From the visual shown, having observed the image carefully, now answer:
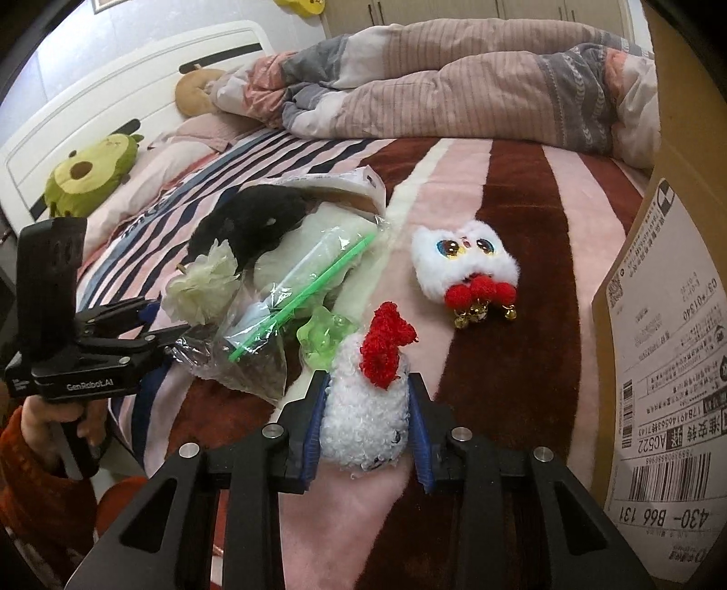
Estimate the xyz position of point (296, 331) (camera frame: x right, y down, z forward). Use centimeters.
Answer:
(-3.9, 1.3, 16.5)

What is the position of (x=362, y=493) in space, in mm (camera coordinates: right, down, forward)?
(0, 83, 107)

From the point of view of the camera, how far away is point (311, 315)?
0.159m

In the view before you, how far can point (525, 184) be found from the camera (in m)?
0.215

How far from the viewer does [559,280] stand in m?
0.144

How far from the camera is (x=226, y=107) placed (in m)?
0.611

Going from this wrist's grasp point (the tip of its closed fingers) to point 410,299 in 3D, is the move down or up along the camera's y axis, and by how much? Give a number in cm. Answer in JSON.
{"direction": "up", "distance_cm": 4.2}

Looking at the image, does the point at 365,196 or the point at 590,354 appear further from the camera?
the point at 365,196

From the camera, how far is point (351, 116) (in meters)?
0.403

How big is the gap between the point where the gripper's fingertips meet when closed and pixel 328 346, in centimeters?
3.5

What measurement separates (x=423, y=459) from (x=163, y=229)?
49.6 cm

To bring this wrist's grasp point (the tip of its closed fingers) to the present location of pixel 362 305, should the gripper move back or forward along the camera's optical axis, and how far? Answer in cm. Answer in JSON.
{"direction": "forward", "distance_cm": 4.3}

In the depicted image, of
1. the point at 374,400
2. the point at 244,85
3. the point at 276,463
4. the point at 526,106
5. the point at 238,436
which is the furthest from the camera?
the point at 244,85

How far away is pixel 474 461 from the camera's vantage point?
0.064 metres

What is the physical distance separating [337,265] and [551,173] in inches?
10.17

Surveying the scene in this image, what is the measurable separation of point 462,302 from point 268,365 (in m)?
0.108

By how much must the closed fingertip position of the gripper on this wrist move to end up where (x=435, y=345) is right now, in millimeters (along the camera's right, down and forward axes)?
(38, -18, 14)

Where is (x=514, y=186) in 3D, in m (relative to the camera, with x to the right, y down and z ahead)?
(0.141, -0.114, 0.214)

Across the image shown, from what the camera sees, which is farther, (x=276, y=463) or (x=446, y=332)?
(x=446, y=332)

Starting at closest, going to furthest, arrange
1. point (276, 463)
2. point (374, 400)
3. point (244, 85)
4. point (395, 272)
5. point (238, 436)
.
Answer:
point (276, 463) → point (374, 400) → point (238, 436) → point (395, 272) → point (244, 85)

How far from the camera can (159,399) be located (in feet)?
0.539

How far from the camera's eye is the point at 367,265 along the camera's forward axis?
7.61 inches

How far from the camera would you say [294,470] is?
0.067m

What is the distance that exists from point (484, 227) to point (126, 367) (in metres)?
0.219

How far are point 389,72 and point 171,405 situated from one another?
58.9 cm

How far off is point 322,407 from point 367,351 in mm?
27

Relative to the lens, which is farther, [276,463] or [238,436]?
[238,436]
